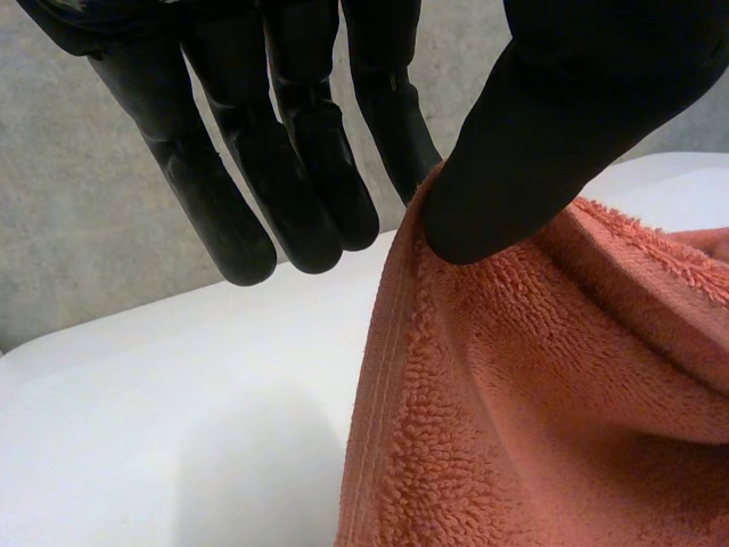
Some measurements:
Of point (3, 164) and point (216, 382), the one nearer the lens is point (216, 382).
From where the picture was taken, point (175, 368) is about 44.4 centimeters away.
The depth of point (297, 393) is 36.4 centimeters.
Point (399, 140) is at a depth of 14.7 centimeters.
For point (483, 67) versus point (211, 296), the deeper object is point (483, 67).
